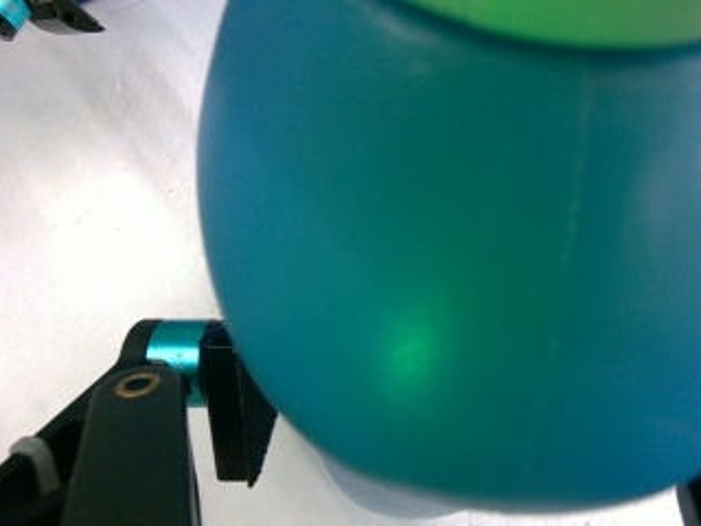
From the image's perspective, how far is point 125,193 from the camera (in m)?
0.234

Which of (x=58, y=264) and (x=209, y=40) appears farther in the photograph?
(x=209, y=40)

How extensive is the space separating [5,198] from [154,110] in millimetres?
84

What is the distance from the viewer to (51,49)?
281 millimetres

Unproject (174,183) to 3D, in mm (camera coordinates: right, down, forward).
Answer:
(-86, -39, 236)

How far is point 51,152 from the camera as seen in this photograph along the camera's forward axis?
0.247 m

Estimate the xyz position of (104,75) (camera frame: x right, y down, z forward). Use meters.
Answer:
(-0.139, -0.106, 0.270)

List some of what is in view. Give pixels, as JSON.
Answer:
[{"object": "bottle", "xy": [511, 253]}]

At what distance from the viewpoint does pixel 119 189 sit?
235mm

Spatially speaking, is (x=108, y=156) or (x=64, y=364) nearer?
(x=64, y=364)

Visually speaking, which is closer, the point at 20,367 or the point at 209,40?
the point at 20,367

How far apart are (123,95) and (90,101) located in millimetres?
18

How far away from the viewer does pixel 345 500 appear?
17.1 cm

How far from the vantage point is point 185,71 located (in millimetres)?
271

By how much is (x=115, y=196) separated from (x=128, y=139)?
3.6cm

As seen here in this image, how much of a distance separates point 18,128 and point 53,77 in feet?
0.123

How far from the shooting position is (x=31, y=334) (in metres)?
0.203

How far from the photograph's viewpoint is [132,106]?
0.852ft
